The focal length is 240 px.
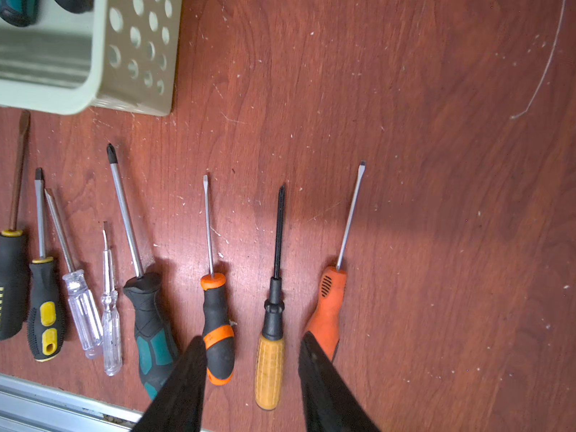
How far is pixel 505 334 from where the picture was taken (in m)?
0.197

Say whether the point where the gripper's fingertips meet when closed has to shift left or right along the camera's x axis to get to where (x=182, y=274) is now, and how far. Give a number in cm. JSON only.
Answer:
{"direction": "left", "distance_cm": 7.8}

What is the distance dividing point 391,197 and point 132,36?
18.3 centimetres

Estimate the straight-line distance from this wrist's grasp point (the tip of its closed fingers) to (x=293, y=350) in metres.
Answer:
0.123

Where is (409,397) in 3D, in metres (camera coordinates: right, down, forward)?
(0.094, 0.134, 0.207)

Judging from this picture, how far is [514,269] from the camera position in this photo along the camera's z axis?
0.189 metres

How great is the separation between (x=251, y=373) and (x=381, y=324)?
0.372 ft

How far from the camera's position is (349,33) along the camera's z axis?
16.5 cm

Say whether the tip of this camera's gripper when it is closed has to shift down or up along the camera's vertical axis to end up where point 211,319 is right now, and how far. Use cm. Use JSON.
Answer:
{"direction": "down", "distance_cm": 2.4}

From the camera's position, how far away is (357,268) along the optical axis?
191mm

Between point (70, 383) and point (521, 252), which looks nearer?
point (521, 252)

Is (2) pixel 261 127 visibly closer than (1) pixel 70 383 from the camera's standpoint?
Yes

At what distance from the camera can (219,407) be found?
0.701ft

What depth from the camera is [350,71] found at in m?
0.169

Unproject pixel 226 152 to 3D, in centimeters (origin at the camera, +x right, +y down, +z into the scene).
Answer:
(-4.7, -4.5, 17.7)

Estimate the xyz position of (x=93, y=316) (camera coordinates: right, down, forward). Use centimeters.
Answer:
(-17.6, 8.4, 19.7)

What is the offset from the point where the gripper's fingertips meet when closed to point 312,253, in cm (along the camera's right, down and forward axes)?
(2.9, -2.3, 9.5)

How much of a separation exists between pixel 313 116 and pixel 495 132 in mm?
117

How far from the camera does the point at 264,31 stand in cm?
16.4

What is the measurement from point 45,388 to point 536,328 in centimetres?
42.8

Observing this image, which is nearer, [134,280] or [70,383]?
[134,280]

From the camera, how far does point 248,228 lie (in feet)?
0.613

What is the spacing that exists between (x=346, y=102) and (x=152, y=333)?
21.4 cm

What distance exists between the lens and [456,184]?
18.1 cm

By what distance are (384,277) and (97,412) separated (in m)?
0.299
